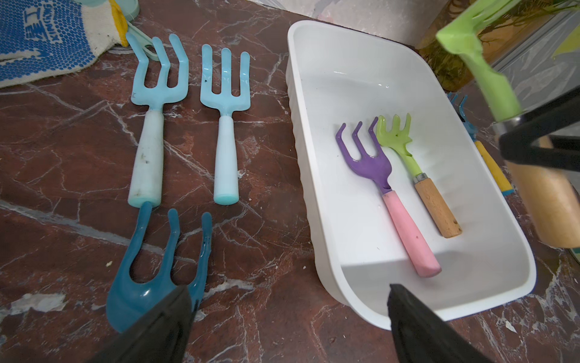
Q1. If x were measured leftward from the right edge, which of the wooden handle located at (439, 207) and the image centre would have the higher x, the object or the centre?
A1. the centre

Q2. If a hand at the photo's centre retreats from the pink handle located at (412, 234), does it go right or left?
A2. left

